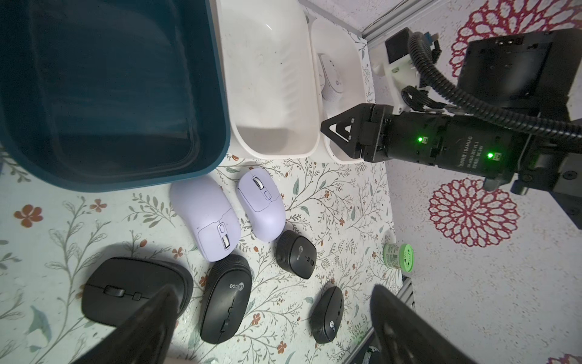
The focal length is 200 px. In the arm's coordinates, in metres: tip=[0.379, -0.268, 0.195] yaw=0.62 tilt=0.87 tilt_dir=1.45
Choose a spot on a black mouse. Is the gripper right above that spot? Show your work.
Black mouse: at (107, 291)
Spot straight below the gripper: (176, 243)
Offset right in the picture ≈ -0.062 m
Offset up in the picture ≈ -0.032 m
Picture right, in the arm's axes = (cos(yaw), sin(yaw)) = (cos(0.62), sin(0.62)) = (0.814, 0.581)
Picture up, in the arm's axes = (-sin(yaw), cos(yaw)) = (-0.581, 0.814)
Move = offset right × picture right + offset up × picture up = -0.062 × (0.814, 0.581) + (-0.032) × (-0.581, 0.814) = (-0.032, -0.062) m
Goal = tip + move = (0.379, -0.268) + (-0.032, -0.062) = (0.347, -0.330) m
Length of the move = √((-0.032)² + (-0.062)²) = 0.070 m
Lined up (within 0.02 m)? 0.070 ≥ 0.02, so no
